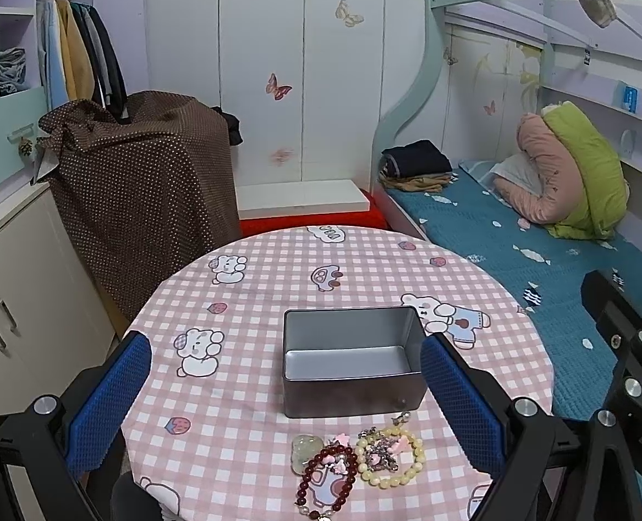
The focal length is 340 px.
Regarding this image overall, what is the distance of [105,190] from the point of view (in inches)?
32.02

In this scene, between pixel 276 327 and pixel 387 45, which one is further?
pixel 387 45

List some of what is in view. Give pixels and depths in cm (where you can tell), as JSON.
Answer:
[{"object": "pale green stone", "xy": [304, 448], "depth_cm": 28.6}, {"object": "box", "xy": [354, 394], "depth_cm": 29.7}, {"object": "cream bead bracelet", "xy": [389, 455]}, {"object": "pink checked cloth", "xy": [242, 304], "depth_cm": 46.0}, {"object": "dark red bead bracelet", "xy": [326, 483]}, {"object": "empty grey metal tin", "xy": [351, 362], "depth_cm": 37.8}]

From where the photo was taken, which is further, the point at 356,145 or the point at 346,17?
the point at 356,145

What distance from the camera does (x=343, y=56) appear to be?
1.40 metres

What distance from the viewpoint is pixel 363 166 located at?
5.687ft

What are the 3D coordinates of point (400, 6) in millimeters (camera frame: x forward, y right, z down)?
(1284, 431, -1231)

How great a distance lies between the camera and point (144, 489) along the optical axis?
0.23 meters

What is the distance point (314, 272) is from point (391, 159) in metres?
1.15

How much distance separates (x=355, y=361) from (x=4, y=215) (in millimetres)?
847

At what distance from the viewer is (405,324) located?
0.38m

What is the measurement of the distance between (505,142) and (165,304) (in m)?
2.05

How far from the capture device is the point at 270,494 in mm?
244

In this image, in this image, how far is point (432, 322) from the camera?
0.44 metres

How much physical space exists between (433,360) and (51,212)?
1.07m

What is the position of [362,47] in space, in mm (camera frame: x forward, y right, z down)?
(1385, 226, -1013)

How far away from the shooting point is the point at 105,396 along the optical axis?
0.07m

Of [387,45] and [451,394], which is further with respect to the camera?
[387,45]
